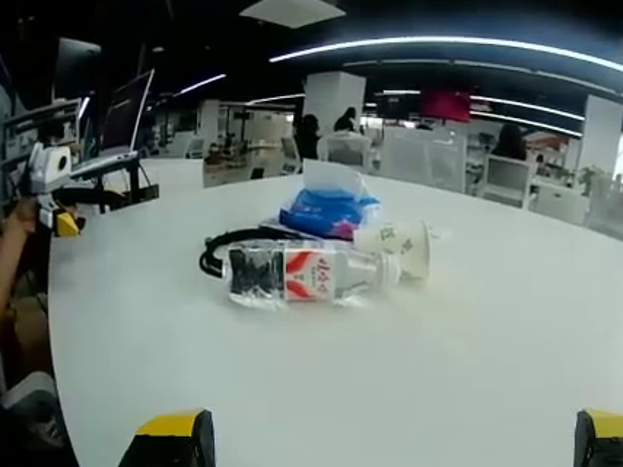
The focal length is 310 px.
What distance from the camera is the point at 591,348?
0.197 metres

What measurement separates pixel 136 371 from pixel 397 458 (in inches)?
8.06

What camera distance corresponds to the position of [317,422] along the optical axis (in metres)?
0.166

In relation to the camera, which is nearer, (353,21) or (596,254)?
(596,254)

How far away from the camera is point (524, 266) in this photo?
399 mm

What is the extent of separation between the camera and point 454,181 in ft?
4.879

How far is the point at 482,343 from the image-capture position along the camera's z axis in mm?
229

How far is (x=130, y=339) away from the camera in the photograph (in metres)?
0.242

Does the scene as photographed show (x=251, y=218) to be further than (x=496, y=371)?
Yes

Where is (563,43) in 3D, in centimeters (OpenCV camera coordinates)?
(282.5, -261.2, 236.0)

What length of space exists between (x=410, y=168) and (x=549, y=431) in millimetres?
1572

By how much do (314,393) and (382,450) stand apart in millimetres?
63

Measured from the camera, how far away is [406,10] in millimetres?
2987

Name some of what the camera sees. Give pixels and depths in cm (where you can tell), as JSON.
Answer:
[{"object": "paper cup", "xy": [407, 247], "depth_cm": 29.8}, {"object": "black cable", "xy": [213, 241]}, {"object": "water bottle", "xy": [302, 275]}, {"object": "blue tissue pack", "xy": [327, 209], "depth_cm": 44.4}]

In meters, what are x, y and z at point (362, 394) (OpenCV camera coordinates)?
(0.031, 0.109, 0.187)

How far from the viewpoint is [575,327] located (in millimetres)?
234

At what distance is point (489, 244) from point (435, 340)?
13.02 inches

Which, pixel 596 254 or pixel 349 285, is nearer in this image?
pixel 349 285
